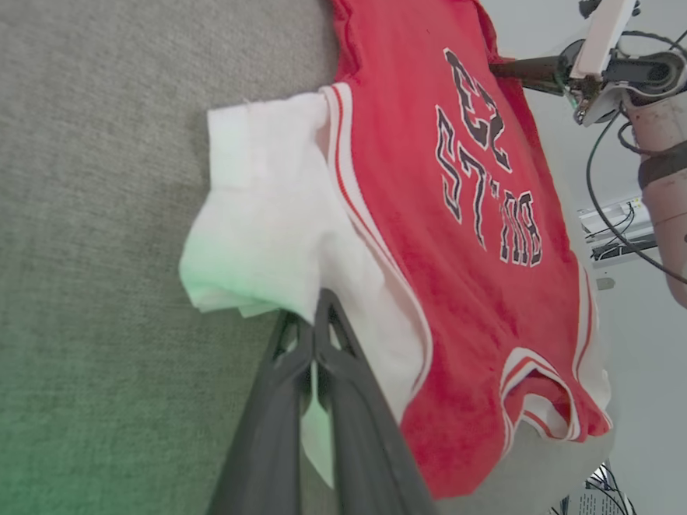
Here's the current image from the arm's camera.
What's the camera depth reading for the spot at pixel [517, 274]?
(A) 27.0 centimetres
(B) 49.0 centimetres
(A)
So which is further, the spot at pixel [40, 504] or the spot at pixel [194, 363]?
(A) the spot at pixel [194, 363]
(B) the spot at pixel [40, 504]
(A)
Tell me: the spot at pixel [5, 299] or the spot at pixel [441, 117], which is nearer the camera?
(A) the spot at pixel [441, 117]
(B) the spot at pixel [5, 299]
(B)
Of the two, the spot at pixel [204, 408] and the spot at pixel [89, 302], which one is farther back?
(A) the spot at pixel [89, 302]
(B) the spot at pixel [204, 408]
(B)
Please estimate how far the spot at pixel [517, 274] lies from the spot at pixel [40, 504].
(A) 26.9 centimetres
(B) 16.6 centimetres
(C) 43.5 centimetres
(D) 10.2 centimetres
(A)
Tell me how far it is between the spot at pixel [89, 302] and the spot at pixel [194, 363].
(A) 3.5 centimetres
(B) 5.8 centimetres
(A)
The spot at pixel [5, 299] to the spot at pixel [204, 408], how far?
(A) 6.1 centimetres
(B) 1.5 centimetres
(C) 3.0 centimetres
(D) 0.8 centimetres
(A)
